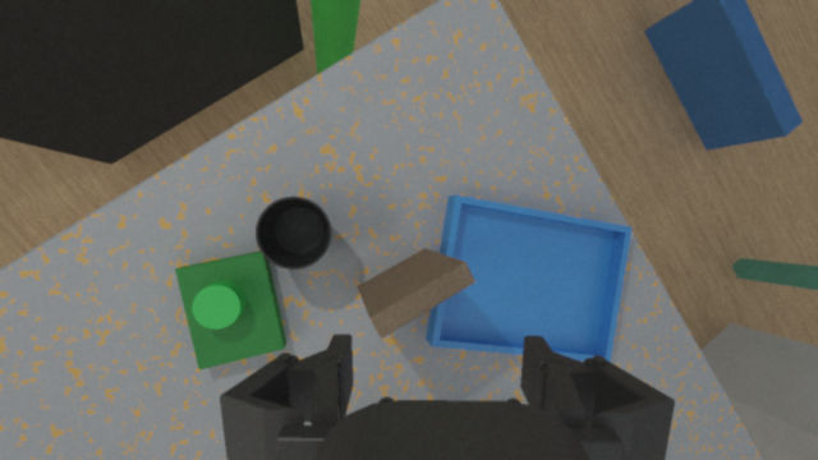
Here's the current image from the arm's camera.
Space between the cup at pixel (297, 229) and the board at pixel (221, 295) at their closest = 0.7cm
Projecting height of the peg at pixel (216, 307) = 1.6cm
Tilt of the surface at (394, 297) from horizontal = 89°
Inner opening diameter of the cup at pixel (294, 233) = 4.3cm
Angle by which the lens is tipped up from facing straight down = 12°
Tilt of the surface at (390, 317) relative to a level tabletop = 1°
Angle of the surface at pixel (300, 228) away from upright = 90°
